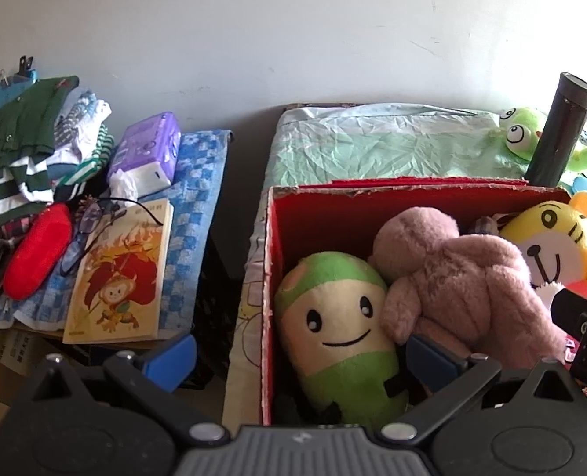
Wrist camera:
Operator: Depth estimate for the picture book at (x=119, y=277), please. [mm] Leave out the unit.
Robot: 370
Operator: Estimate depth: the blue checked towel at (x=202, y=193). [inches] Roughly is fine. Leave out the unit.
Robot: 18
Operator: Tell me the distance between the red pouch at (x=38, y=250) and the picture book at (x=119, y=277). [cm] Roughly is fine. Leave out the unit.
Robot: 15
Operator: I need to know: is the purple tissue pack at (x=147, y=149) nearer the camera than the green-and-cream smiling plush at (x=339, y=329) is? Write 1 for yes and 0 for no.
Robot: 0
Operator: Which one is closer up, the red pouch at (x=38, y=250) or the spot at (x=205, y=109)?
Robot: red pouch at (x=38, y=250)
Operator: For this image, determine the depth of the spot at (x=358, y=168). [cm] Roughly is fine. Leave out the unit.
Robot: 46
